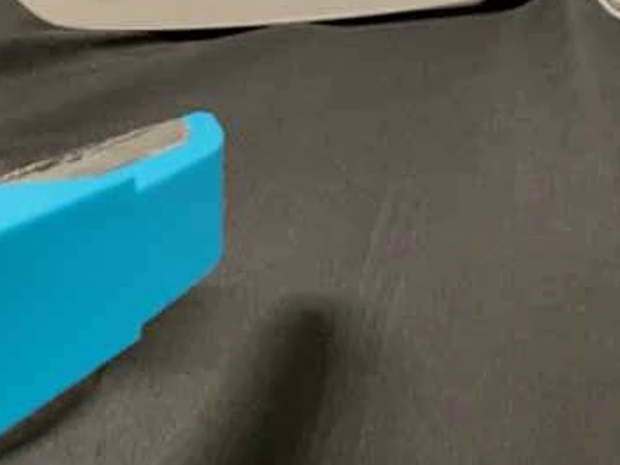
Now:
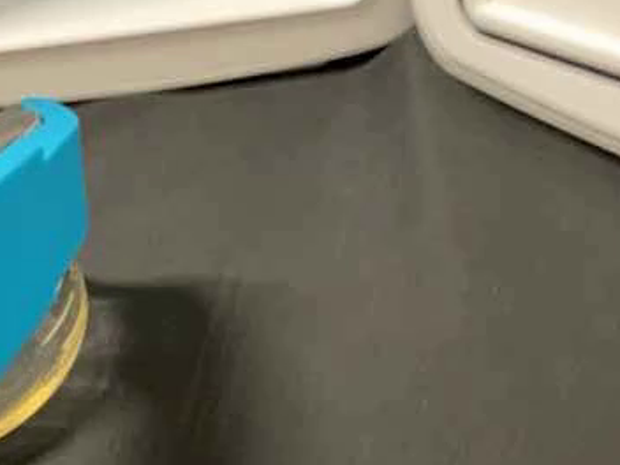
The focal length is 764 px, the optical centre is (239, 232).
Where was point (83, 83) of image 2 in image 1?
[243, 13]
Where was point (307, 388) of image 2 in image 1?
[458, 289]
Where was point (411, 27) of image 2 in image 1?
out of view
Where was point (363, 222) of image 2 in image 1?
[517, 152]
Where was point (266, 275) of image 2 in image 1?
[420, 192]
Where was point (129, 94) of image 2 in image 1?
[288, 24]
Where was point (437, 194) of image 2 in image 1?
[593, 130]
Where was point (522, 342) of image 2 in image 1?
out of view
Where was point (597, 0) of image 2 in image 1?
out of view
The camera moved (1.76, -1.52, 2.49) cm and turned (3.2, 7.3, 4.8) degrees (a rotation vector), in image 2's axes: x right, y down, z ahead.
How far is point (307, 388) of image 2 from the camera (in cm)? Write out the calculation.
Same point in image 1: (458, 289)
Lens distortion: small
Without the rotation = (458, 289) rotated by (-3.2, -7.3, -4.8) degrees = (362, 316)
Shift in y = 316 - 388 = -72 px
Pixels from centre = 316 - 232 = 84 px
Depth = (focal length * move down - pixels from centre * move ahead) / shift = (764 * (-1.52) - 84 * 2.49) / (-72) = (-1161.28 - 209.16) / (-72) = -1370.44 / (-72) = 19.0 cm
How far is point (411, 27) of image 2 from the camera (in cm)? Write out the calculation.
Same point in image 1: out of view, so can't triangulate
Depth by eye: about 32.8 cm
